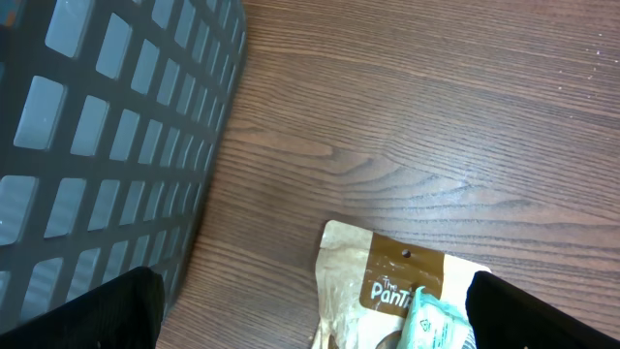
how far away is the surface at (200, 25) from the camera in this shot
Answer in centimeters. ~19.9 centimeters.
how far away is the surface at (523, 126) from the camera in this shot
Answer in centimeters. ~28.7 centimeters.
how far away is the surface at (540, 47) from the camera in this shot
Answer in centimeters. ~29.0 centimeters.
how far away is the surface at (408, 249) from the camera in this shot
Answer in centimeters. ~28.8 centimeters.
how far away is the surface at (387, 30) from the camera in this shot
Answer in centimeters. ~31.0 centimeters.
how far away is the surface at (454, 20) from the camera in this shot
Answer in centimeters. ~30.2 centimeters.
